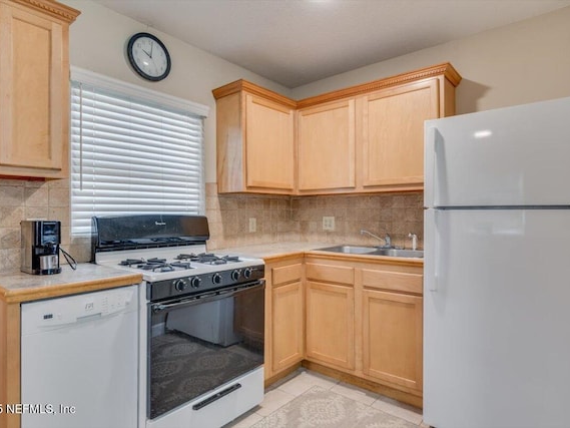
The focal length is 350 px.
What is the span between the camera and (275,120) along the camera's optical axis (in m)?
2.96

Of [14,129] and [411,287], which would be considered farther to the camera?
[411,287]

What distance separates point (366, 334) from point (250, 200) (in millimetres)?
1461

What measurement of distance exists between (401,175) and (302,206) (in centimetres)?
119

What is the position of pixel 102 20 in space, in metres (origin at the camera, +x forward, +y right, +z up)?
(2.15, -1.10, 1.17)

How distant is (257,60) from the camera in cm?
296

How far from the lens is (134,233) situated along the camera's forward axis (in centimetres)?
221

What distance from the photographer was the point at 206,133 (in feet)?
9.15

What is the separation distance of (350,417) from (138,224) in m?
1.75

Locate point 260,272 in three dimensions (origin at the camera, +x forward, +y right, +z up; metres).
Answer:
(2.23, -0.15, -0.37)

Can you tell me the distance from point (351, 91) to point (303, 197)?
1.12 m

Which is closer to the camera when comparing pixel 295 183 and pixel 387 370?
pixel 387 370

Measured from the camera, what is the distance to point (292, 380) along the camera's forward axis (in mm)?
2590

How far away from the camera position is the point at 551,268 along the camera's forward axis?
1.56 meters

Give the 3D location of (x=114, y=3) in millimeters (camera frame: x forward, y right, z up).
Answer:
(2129, -1022, 1262)

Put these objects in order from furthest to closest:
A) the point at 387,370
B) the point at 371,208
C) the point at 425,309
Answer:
the point at 371,208 → the point at 387,370 → the point at 425,309

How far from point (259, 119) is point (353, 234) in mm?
1250

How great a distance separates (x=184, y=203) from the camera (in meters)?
2.65

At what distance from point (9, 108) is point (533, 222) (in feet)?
7.80

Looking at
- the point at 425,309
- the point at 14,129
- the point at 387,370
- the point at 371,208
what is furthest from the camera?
the point at 371,208

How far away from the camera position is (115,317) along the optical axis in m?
1.57

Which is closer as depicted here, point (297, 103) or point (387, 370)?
point (387, 370)

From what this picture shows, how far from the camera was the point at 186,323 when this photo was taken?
180 centimetres
